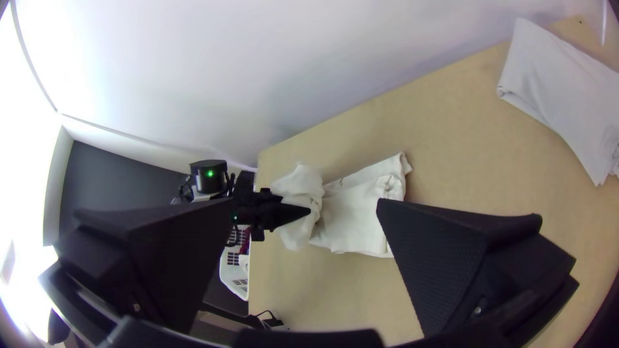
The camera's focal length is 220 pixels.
> Tell me the distance between the camera and the t-shirt @ <354, 218>. Roughly is fine. Reply in plain English.
430 millimetres or so.
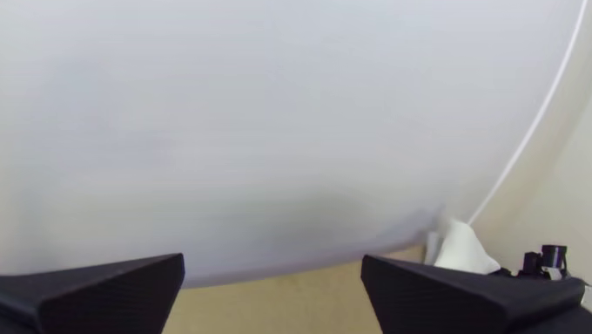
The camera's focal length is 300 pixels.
> Tell me the distance between the camera and pixel <389, 313>. Roughly is fine. Reply in plain English.
82 millimetres or so.
